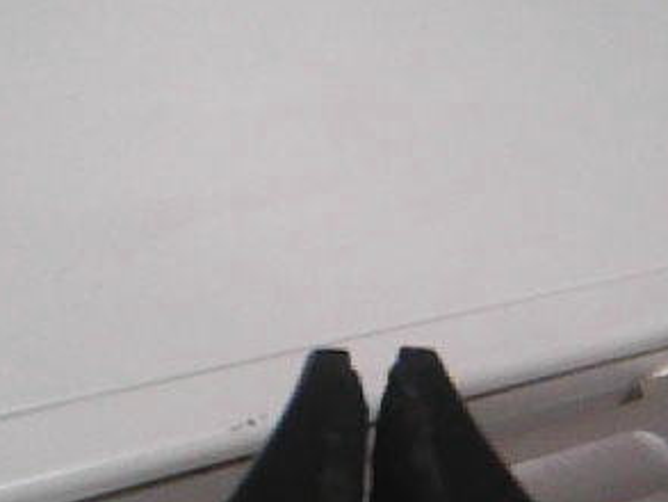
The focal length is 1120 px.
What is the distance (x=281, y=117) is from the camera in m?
0.228

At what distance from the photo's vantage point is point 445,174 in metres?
0.225

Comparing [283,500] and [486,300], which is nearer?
[283,500]

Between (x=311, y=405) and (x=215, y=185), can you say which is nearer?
(x=311, y=405)

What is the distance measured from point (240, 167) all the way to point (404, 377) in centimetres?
11.6

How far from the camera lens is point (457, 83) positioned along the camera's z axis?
0.818 ft

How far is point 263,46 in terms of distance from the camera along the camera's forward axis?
0.806ft

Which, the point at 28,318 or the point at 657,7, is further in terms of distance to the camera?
the point at 657,7

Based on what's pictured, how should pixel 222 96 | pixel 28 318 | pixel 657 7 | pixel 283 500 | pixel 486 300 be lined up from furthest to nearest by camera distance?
pixel 657 7
pixel 222 96
pixel 486 300
pixel 28 318
pixel 283 500

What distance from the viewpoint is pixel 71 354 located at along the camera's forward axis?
7.00 inches

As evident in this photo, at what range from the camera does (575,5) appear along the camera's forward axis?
0.934ft

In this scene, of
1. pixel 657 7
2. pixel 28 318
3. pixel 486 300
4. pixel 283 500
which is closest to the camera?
pixel 283 500

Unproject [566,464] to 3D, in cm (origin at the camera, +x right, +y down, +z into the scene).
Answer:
(3.9, 3.6, 19.5)

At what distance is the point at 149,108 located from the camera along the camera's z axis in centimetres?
22.3

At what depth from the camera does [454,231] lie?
0.213 meters

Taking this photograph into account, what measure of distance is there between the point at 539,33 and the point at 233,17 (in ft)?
0.249

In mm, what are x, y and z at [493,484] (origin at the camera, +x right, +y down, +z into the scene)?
(12, 17, 87)

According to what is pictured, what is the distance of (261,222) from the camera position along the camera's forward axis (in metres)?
0.206

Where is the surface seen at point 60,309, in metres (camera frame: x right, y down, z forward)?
(-0.043, 0.009, 0.183)

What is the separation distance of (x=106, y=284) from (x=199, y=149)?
39 mm

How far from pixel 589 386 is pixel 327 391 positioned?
4.56 inches

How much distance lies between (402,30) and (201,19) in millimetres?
47
